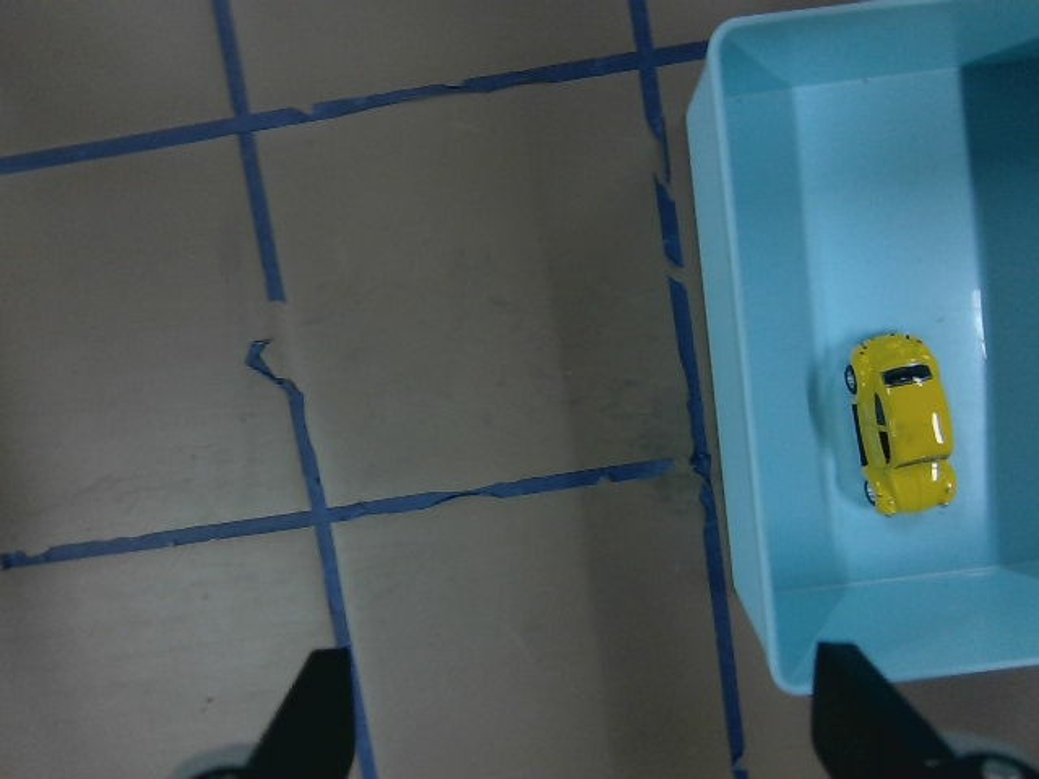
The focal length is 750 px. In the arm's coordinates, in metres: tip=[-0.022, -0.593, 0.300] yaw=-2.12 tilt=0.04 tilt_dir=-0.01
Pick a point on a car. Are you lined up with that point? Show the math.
Car: at (893, 377)
Where the gripper would land: (556, 457)
Gap right in the picture ~ 0.189 m
Gap up in the picture ~ 0.047 m
Picture right, in the arm's axes = (cos(yaw), sin(yaw)) = (cos(-2.12), sin(-2.12)) = (-0.522, -0.853)
Picture up, in the arm's axes = (-sin(yaw), cos(yaw)) = (0.853, -0.522)
Move = gap right * picture right + gap up * picture up = 0.189 * (-0.522, -0.853) + 0.047 * (0.853, -0.522) = (-0.059, -0.186) m
Target = tip + move = (-0.022, -0.593) + (-0.059, -0.186) = (-0.081, -0.779) m
Distance to move = sqrt((-0.059)**2 + (-0.186)**2) = 0.195 m
Lined up (within 0.02 m)? 0.195 >= 0.02, so no
